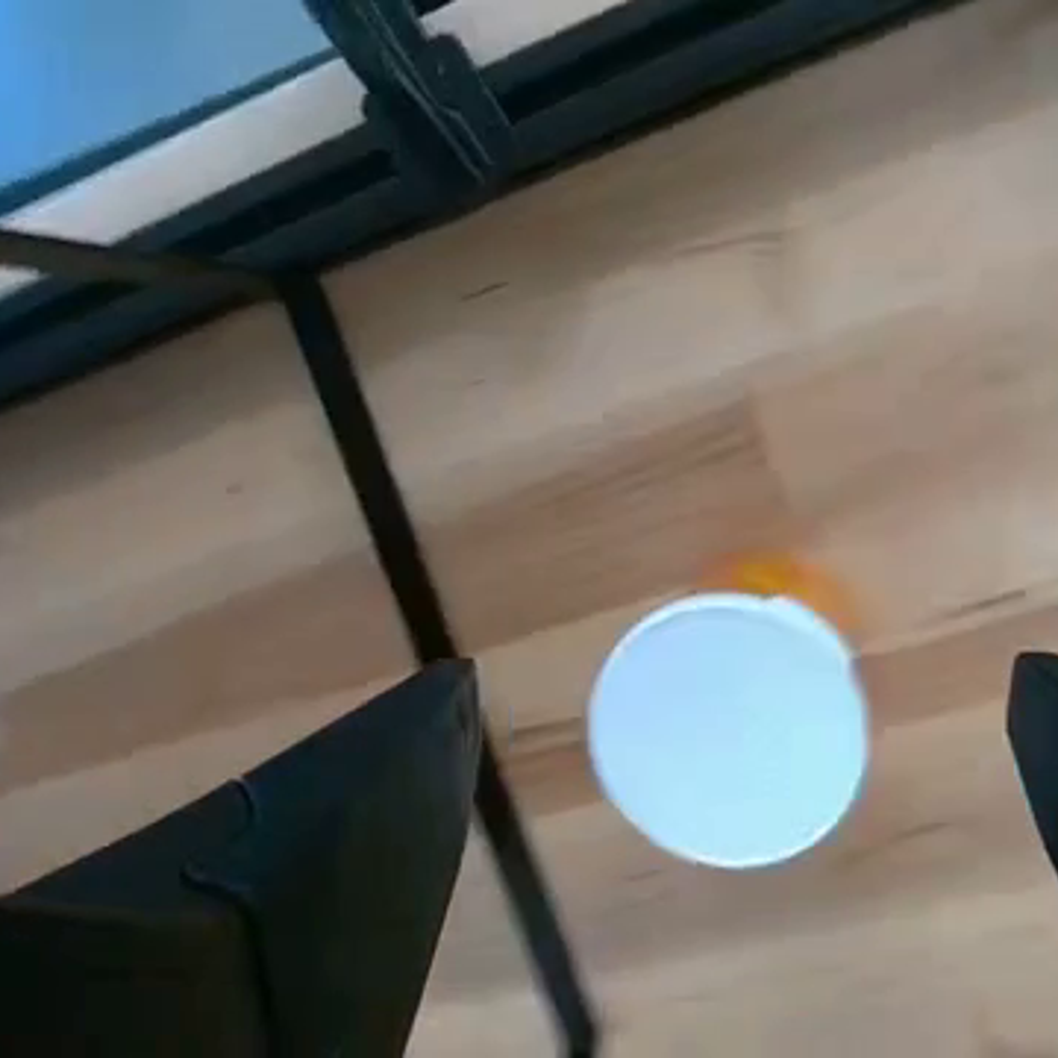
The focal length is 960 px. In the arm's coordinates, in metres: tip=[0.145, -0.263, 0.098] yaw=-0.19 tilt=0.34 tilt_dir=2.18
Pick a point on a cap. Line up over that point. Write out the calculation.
Cap: pixel (730, 730)
Spot straight below the gripper: (799, 616)
Offset right in the picture ~ -0.011 m
Offset up in the picture ~ -0.019 m
Picture right, in the arm's axes = (cos(yaw), sin(yaw)) = (cos(-0.19), sin(-0.19)) = (0.982, -0.189)
Picture up, in the arm's axes = (-sin(yaw), cos(yaw)) = (0.189, 0.982)
Move = offset right * picture right + offset up * picture up = -0.011 * (0.982, -0.189) + (-0.019) * (0.189, 0.982) = (-0.014, -0.017) m
Goal = tip + move = (0.145, -0.263) + (-0.014, -0.017) = (0.131, -0.280) m
Length of the move = sqrt((-0.014)**2 + (-0.017)**2) = 0.022 m
Lined up before moving (within 0.02 m)? 0.022 >= 0.02, so no
